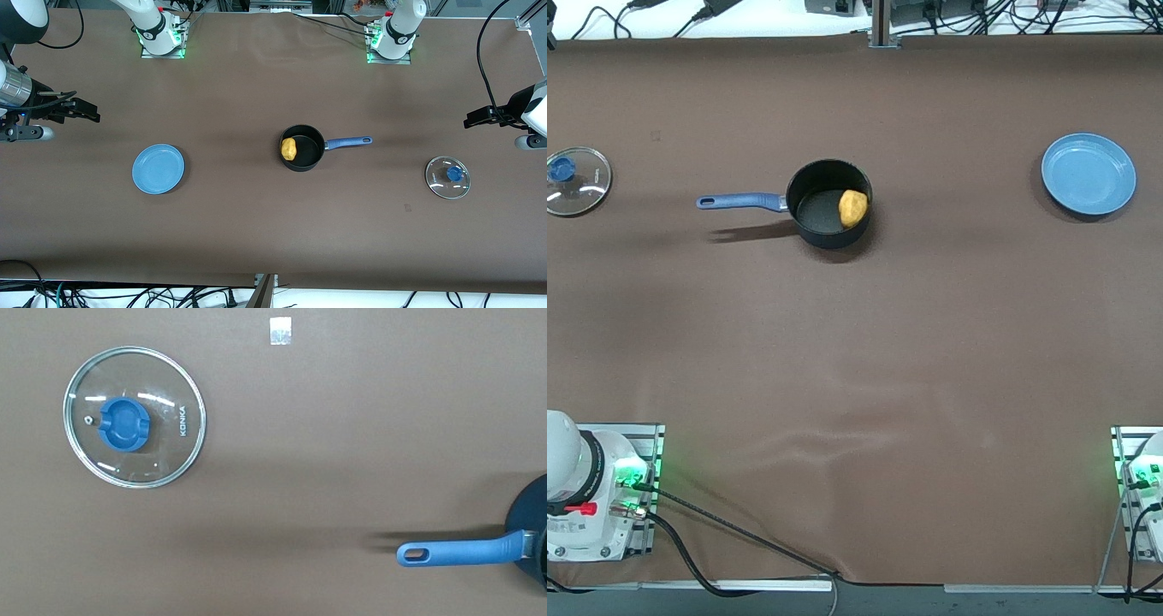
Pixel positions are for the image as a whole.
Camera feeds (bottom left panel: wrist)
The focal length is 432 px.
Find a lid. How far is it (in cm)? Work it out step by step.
Location: (135, 433)
Edge pixels: (64, 417), (205, 417)
Size in the image = 205 − 64 = 141 px
Real size ≈ 16.9 cm
Depth = focal length × real size ÷ size in the image = 432 × 16.9 ÷ 141 = 51.8 cm
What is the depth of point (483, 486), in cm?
56.1
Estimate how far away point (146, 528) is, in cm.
56.4
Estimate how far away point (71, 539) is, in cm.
56.5
